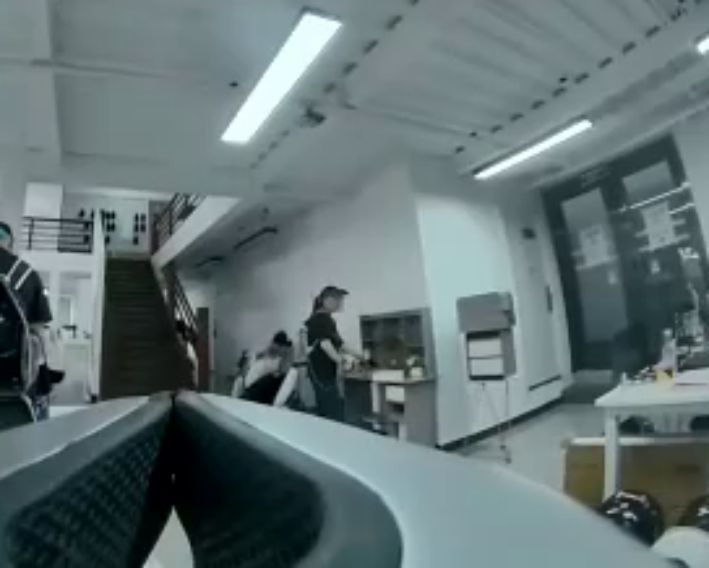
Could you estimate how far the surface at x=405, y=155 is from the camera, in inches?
158.5 inches
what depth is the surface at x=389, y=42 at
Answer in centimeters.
225.6 centimeters
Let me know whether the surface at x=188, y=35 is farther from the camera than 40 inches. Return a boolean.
True
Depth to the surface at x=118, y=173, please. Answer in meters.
3.105 meters
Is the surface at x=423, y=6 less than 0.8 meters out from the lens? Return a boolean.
False
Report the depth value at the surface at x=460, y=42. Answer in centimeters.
250.6 centimeters
